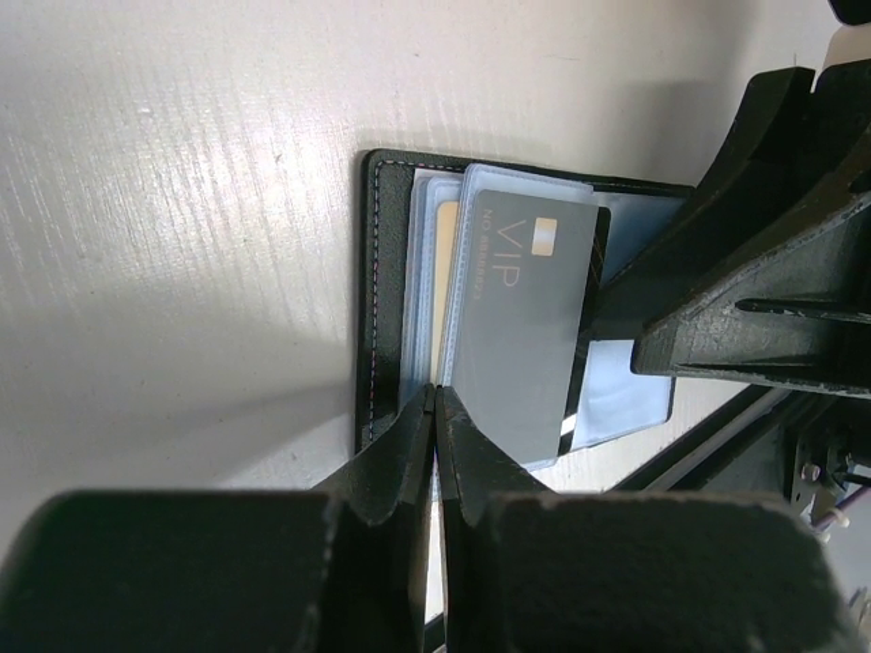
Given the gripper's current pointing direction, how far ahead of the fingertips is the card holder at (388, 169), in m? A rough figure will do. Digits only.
0.03
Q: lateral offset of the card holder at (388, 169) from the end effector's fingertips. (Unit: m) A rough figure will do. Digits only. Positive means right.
-0.01
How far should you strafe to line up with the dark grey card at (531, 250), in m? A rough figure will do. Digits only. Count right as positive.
0.03
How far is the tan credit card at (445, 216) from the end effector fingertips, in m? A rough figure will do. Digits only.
0.05
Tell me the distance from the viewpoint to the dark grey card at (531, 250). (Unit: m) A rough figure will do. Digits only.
0.16
